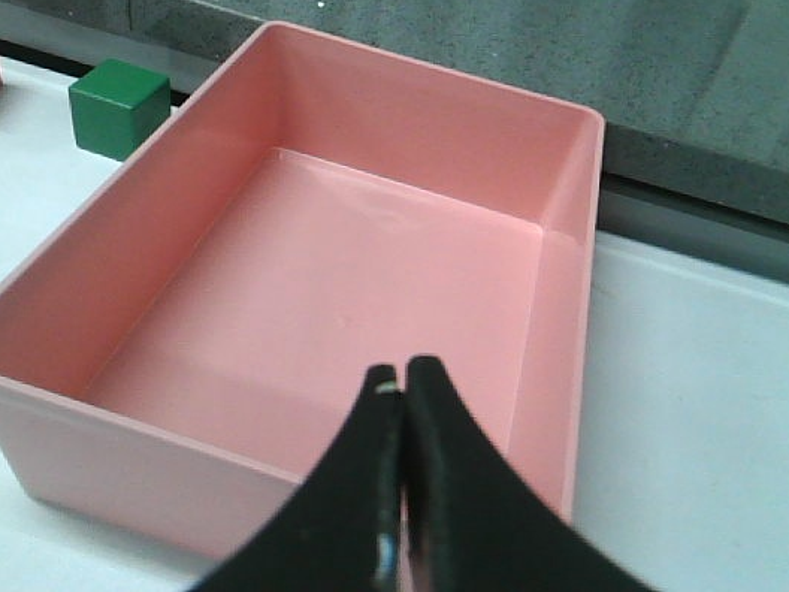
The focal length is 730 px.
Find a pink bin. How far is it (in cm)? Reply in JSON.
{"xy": [227, 465], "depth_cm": 26.2}
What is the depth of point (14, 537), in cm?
32.3
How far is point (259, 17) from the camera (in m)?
0.528
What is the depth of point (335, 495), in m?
0.077
